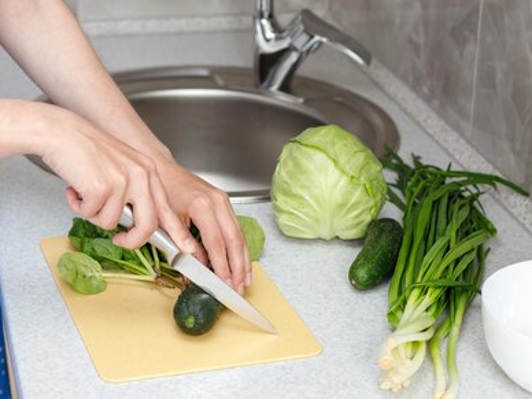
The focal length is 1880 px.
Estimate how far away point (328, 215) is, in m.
2.242
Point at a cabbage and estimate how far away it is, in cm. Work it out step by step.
Location: (327, 185)
Edges: (287, 235), (361, 141)
Span in pixels = √((361 − 287)² + (235 − 141)²) = 120 px
Actual span ≈ 14.3 cm
Depth = focal length × actual span ÷ span in pixels = 1880 × 14.3 ÷ 120 = 224.0 cm
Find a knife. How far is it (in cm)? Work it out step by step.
Location: (202, 276)
Edges: (122, 214), (276, 332)
Span in pixels = √((276 − 122)² + (332 − 214)²) = 194 px
Actual span ≈ 21.0 cm
Depth = focal length × actual span ÷ span in pixels = 1880 × 21.0 ÷ 194 = 203.5 cm
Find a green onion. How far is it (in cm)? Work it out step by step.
Location: (435, 269)
Edges: (435, 398), (449, 167)
Span in pixels = √((449 − 435)² + (398 − 167)²) = 231 px
Actual span ≈ 26.0 cm
Depth = focal length × actual span ÷ span in pixels = 1880 × 26.0 ÷ 231 = 211.6 cm
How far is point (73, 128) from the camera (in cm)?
196.4
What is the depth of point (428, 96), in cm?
270.5
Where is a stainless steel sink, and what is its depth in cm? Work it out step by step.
Location: (243, 119)
Edges: (32, 158), (396, 130)
Span in pixels = √((396 − 32)² + (158 − 130)²) = 365 px
Actual span ≈ 55.2 cm
Depth = focal length × actual span ÷ span in pixels = 1880 × 55.2 ÷ 365 = 284.3 cm
